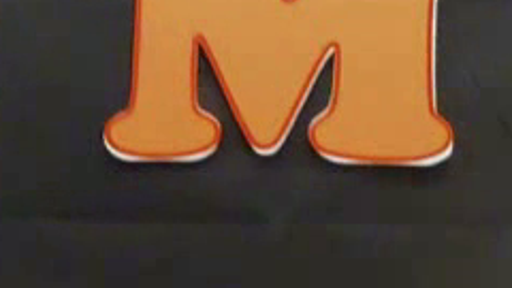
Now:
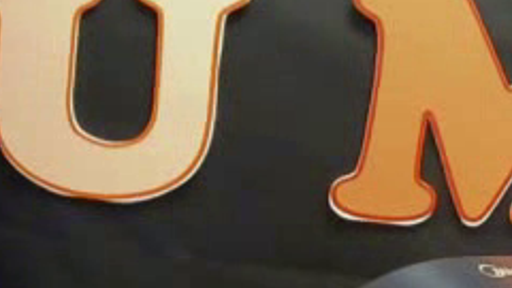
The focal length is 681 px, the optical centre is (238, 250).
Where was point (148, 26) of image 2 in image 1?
out of view
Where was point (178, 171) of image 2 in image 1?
out of view
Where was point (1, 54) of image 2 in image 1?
out of view
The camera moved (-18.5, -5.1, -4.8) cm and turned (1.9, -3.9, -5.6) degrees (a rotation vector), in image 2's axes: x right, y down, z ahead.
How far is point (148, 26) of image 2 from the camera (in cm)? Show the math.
Match in image 1: out of view, so can't triangulate
Estimated depth: about 75.2 cm
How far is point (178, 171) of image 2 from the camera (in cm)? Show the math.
Match in image 1: out of view, so can't triangulate
Estimated depth: about 78.9 cm
